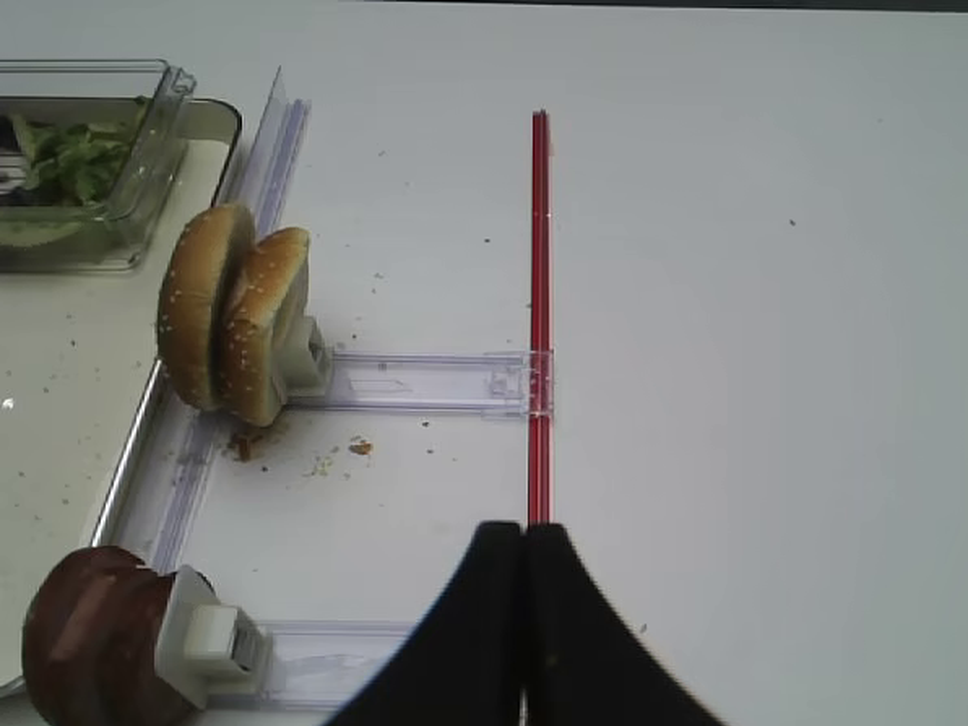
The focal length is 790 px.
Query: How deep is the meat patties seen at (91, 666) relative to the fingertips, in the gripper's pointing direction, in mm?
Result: 100 mm
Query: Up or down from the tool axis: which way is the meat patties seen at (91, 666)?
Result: Down
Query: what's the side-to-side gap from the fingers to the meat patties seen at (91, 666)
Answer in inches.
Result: Left 5.3 in
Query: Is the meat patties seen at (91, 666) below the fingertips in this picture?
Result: Yes
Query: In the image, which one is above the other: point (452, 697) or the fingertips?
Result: The fingertips
